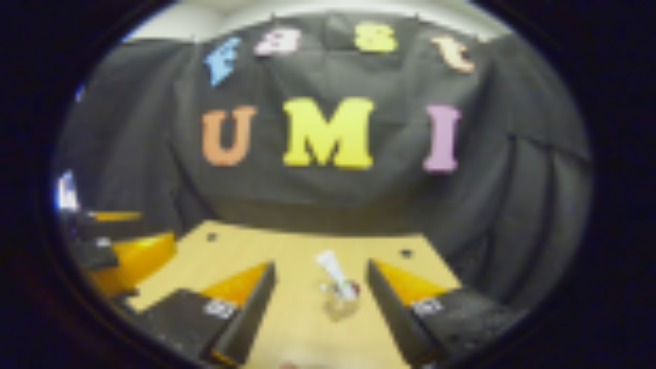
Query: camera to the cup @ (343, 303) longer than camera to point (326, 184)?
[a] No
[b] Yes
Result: [a]
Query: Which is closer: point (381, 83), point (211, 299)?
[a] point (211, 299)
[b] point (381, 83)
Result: [a]
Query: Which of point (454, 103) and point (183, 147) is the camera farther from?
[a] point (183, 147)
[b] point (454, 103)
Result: [a]
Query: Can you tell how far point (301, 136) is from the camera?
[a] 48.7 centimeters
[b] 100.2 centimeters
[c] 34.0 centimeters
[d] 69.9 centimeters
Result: [d]
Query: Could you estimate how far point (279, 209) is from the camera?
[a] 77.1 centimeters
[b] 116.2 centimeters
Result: [a]
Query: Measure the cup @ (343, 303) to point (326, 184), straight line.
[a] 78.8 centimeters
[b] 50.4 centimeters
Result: [b]
